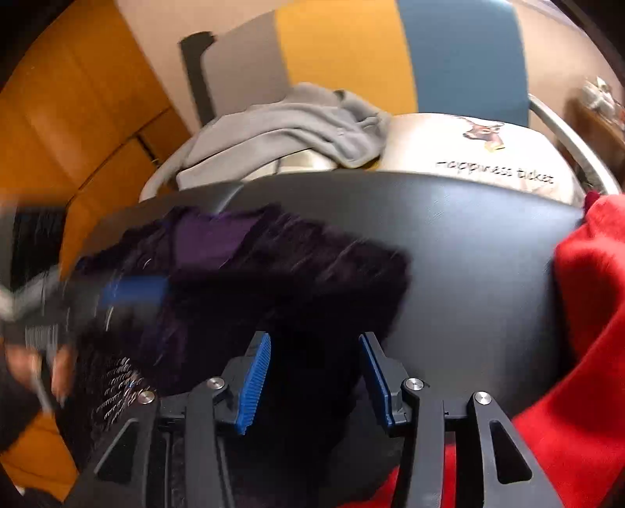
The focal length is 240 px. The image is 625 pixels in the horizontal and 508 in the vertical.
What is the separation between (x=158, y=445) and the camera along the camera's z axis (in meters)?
0.047

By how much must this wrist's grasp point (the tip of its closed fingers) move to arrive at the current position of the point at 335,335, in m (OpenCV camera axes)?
(0.014, 0.001, 0.016)

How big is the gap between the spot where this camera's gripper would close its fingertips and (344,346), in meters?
0.024

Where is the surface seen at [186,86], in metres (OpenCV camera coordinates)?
(-0.660, -0.995, 0.852)

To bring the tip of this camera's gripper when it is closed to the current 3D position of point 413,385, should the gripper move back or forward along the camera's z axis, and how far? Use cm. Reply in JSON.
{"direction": "back", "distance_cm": 5.7}

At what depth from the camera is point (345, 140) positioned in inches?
19.98

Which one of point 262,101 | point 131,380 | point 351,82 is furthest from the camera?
point 262,101

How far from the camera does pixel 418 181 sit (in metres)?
0.223

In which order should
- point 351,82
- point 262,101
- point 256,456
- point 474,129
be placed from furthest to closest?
1. point 262,101
2. point 351,82
3. point 474,129
4. point 256,456

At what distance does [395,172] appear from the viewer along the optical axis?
24.1 cm

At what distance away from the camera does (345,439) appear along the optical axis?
0.383ft

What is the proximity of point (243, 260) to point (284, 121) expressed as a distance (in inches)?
18.95

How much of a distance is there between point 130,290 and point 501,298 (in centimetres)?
38.8

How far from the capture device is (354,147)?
1.683 feet

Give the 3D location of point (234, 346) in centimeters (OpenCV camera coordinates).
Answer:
(-5.7, 5.3, 16.6)

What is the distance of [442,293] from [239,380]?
14.4 cm

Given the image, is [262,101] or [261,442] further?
[262,101]

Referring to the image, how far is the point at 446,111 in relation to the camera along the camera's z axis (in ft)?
1.607

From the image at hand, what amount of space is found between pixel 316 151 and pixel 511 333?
0.539 meters

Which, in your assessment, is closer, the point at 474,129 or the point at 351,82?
the point at 474,129

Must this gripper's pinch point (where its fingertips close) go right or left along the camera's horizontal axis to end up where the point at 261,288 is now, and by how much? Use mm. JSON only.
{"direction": "left", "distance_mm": 39}

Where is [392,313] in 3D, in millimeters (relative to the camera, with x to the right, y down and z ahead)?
(56, 27, 156)

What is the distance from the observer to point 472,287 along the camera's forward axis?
5.84 inches

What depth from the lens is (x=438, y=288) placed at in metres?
0.158

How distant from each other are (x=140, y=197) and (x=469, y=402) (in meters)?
0.861

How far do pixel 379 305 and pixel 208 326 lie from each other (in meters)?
0.134

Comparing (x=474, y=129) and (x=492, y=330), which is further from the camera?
(x=474, y=129)
